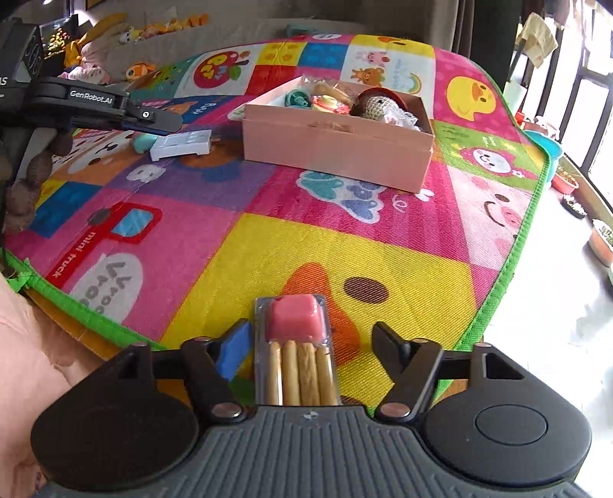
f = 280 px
> Pick the farther one: the colourful play mat at pixel x=345, y=249 or the white plug adapter at pixel x=182, y=144.
The white plug adapter, I'd say.
> I need the depth offset of the spot at pixel x=357, y=67 relative to the pink box at pixel x=337, y=146, please. (Unit: cm)
That's about 23.7 cm.
> What distance is the spot at pixel x=536, y=313 from the camera at? (Unit: cm)
It's roughly 18.1 cm from the lens.
> Estimate the distance from the camera to the spot at pixel x=205, y=333. (Unit: cm)
Its depth is about 16.1 cm.
> Which of these is closer to the viewer: the spot at pixel x=189, y=148 or the spot at pixel x=469, y=328?
The spot at pixel x=469, y=328 is nearer.
> What distance is the spot at pixel x=447, y=170 from the camera at? (Unit: cm)
The depth is 33.7 cm.
> What's the camera depth reading for the spot at pixel x=95, y=155? (Unit: cm)
The depth is 33.8 cm.
